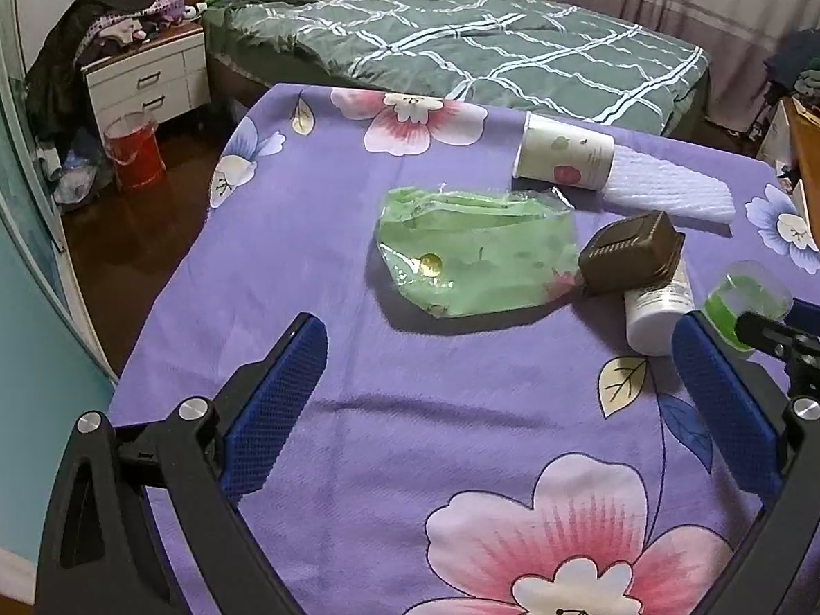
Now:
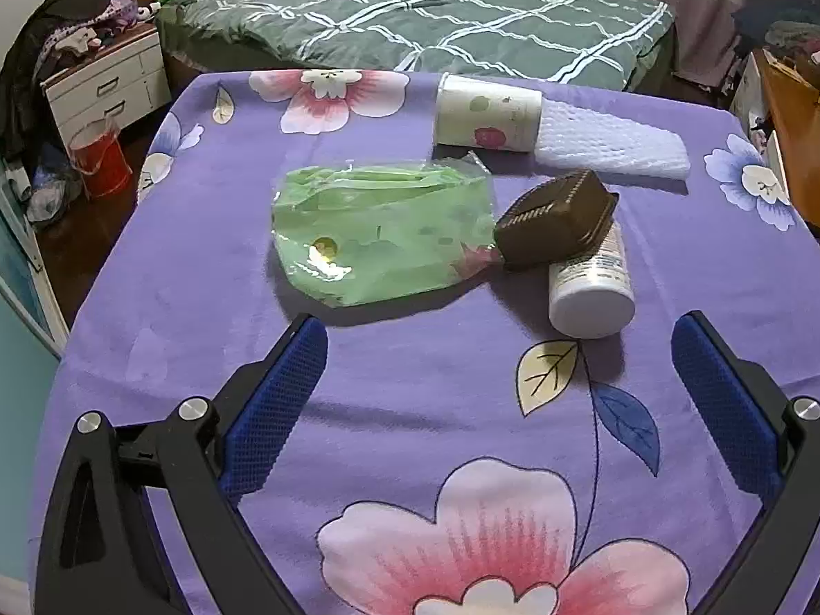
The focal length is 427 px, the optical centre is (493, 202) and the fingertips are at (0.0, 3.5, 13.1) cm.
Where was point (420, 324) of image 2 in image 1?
[513, 337]
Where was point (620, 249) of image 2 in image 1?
[686, 281]
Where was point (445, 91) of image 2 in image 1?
[530, 129]
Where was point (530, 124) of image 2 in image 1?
[603, 166]
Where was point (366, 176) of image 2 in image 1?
[457, 200]
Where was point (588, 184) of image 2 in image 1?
[663, 223]
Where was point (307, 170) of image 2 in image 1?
[404, 190]
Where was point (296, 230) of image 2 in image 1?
[401, 245]
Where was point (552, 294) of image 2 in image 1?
[629, 316]
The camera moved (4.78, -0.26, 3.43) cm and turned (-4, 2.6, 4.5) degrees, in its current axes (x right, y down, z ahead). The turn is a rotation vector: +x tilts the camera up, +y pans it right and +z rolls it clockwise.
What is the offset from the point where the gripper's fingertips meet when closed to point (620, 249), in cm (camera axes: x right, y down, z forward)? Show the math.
Match in image 1: (686, 281)
Lens distortion: too large to triangulate
Depth ≈ 23.4 cm
Right of the camera ≈ 7.2 cm
Down from the camera ≈ 2.7 cm
Offset = (right, down, depth) − fingertips = (7.2, 2.7, 23.4) − (0.0, 3.5, 13.1) = (7.2, -0.8, 10.3) cm
If I closed now, would that point be between the fingertips? no
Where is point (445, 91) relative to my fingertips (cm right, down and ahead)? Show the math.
Match in image 1: (530, 129)
Lens distortion: small
With the camera's turn undone = (530, 129) rotated by (4, -2.6, -4.5) degrees = (504, 96)
Disparity in x = 504 − 445 = 59 px
Pixels from centre = 504 − 493 = 11 px
Depth = (focal length × move right − pixels from centre × move ahead) ÷ disparity = (427 × 4.78 − 11 × 3.43) ÷ 59 = (2041.06 − 37.73) ÷ 59 = 2003.33 ÷ 59 = 34.0 cm
Right of the camera ≈ -3.9 cm
Down from the camera ≈ -9.0 cm
Offset = (right, down, depth) − fingertips = (-3.9, -9.0, 34.0) − (0.0, 3.5, 13.1) = (-3.9, -12.5, 20.9) cm
If I closed now, would that point be between the fingertips? no
